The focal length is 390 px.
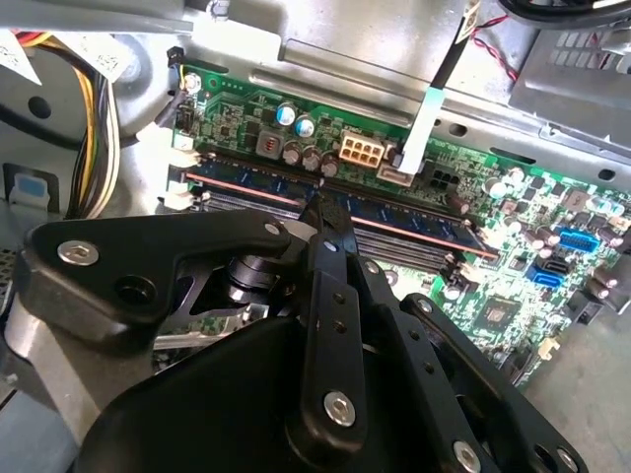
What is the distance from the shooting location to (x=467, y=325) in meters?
0.235

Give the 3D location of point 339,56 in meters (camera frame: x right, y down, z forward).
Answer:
(0.012, -0.083, 0.180)

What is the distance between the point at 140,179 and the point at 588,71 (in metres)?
0.200

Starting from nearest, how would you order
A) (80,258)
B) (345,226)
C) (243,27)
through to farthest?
(80,258) < (345,226) < (243,27)

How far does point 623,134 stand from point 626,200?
0.348 feet

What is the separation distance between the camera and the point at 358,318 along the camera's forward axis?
0.089 m

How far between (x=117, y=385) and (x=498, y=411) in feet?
0.256

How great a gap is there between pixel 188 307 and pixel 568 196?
7.55 inches

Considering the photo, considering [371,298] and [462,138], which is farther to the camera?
[462,138]

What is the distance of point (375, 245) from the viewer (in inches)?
7.95

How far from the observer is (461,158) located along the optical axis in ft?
0.614

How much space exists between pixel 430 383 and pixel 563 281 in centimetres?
18.5

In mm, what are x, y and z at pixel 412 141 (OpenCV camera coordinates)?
(41, -39, 163)

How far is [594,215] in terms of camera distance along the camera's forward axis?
0.662 ft

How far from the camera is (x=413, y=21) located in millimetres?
174

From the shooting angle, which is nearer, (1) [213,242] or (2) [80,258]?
(2) [80,258]

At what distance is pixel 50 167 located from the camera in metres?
0.197

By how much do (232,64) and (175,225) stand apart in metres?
0.112

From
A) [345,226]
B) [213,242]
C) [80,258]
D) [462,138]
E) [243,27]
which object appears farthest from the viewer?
[462,138]

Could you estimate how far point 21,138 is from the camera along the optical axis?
0.190 m

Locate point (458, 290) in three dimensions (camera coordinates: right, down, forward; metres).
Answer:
(0.083, 0.031, 0.222)

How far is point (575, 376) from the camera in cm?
22.9

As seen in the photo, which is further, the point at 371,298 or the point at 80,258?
the point at 371,298
